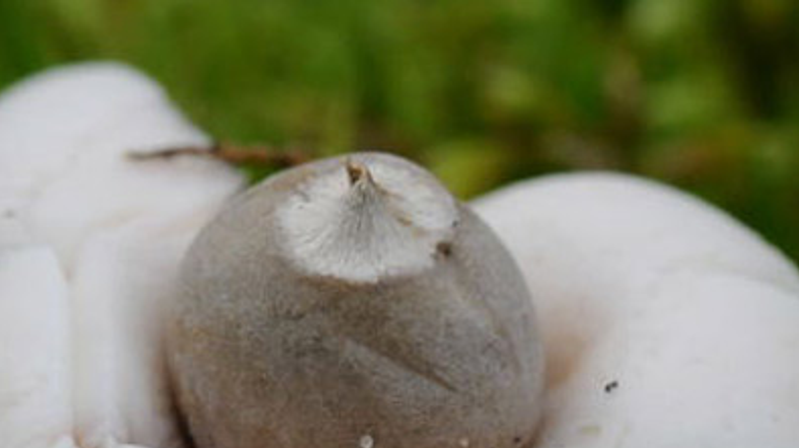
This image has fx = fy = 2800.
1. Length of the straight line joining the earthstar mushroom at <410, 398> and the grey spore sac at <353, 331>? Give it in cm. Tell me briefly.
It comes to 0.3 cm.
